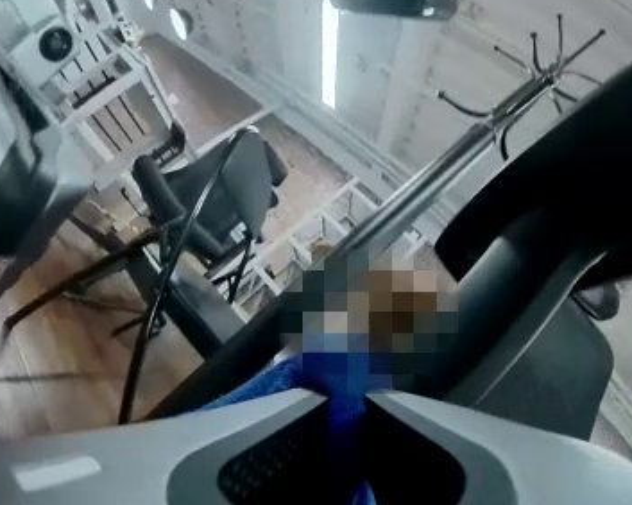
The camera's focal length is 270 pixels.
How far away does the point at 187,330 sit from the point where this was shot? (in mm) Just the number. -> 465
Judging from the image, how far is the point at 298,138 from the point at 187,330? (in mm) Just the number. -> 3804
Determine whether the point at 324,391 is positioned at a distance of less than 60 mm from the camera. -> nope
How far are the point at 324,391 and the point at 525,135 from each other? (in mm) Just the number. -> 2779
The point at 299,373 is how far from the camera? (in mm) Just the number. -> 103
